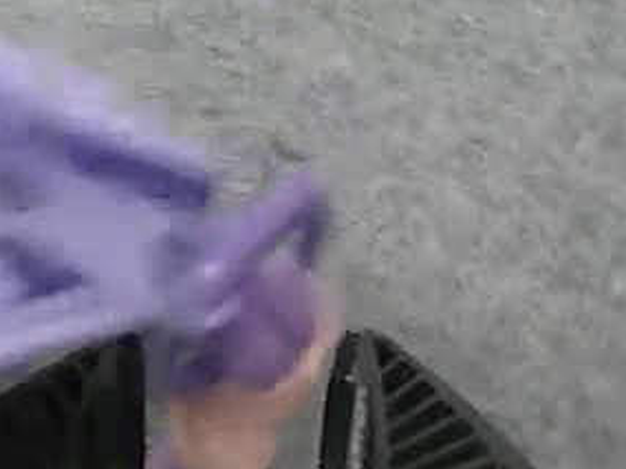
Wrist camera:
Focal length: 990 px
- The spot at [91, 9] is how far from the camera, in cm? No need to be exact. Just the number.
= 32
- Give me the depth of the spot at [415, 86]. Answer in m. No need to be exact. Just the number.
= 0.32
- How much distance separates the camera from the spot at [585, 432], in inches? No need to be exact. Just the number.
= 10
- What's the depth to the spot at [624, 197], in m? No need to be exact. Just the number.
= 0.30
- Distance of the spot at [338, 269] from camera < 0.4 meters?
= yes
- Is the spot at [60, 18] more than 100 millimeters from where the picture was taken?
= yes
